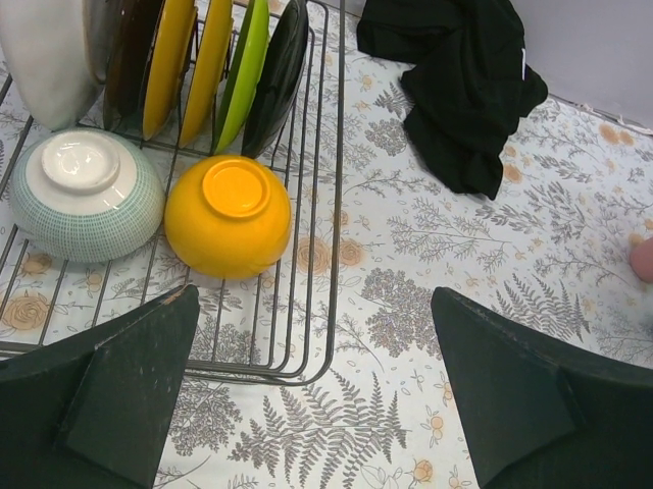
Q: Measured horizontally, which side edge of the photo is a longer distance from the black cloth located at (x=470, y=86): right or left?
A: left
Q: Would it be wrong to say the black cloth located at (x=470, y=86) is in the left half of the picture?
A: yes
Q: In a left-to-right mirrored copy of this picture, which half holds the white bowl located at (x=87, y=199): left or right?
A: right
